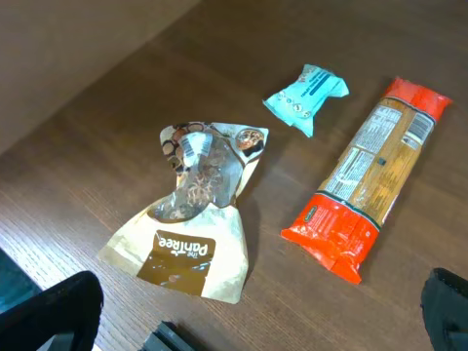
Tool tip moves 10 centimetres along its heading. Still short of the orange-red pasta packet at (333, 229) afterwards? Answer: Yep
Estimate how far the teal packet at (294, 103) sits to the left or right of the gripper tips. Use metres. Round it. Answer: I'd say 0.03 metres right.
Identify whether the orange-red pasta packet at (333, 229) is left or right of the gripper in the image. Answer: Right, that's it.
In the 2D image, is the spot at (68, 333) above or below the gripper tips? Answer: The spot at (68, 333) appears below the gripper tips in the 2D image.
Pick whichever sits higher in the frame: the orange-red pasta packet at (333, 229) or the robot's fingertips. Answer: In the frame, the orange-red pasta packet at (333, 229) appears higher than the robot's fingertips.
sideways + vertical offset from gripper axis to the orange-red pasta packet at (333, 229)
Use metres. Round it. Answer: Move the gripper 0.07 metres right and 0.13 metres down.
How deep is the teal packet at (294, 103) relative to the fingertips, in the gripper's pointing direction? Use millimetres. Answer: Estimated 353 millimetres.
